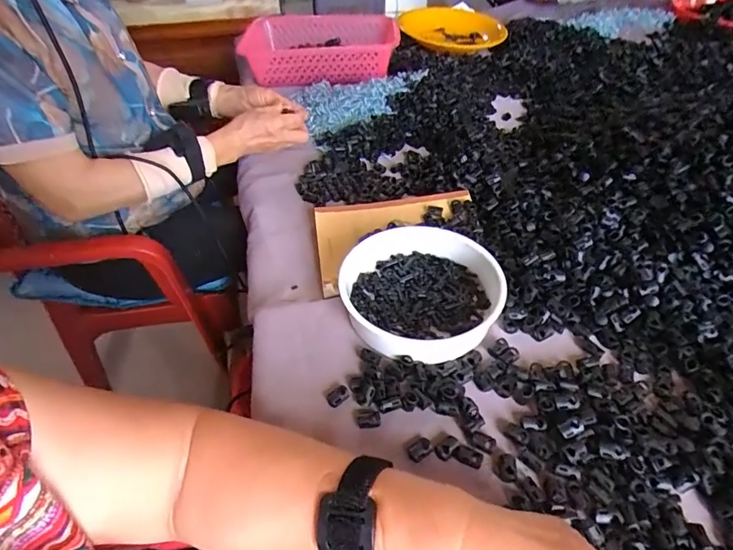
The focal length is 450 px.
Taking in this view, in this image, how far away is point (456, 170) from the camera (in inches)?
24.43

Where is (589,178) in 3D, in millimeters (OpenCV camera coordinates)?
(288, -125, 578)

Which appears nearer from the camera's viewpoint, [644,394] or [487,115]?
[644,394]

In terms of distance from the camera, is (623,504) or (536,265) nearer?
(623,504)

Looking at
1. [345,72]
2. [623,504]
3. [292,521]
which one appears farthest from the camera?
[345,72]

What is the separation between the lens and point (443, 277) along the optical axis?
0.496m

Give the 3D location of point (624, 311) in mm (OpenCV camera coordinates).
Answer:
(261, 37, 452)

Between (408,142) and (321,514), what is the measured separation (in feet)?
1.889

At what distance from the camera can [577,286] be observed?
18.53 inches

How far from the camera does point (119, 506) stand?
0.897 feet

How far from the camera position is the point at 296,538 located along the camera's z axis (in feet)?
0.941

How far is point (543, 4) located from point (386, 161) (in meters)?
0.724

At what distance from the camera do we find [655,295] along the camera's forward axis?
0.449 m

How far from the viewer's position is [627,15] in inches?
42.82

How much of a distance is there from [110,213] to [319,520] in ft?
1.704

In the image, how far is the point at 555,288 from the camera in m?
0.472

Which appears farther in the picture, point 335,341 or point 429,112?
point 429,112

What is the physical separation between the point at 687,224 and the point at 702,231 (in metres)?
0.015

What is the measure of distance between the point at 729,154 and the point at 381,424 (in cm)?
47.9

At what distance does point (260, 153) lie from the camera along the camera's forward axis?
2.229 ft

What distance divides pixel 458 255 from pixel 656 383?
0.226 meters

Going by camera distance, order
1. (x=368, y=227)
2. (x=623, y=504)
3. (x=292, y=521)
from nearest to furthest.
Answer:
(x=292, y=521) → (x=623, y=504) → (x=368, y=227)

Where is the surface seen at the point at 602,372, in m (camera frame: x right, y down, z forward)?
(0.220, 0.091, 0.417)
